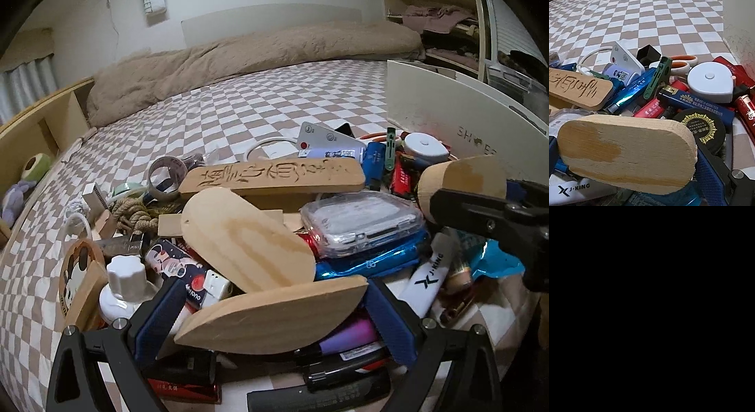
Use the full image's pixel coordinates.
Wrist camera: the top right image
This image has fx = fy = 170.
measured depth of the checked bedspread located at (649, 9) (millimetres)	431
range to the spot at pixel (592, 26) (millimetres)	417
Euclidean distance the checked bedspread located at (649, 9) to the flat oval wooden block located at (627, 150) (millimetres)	441
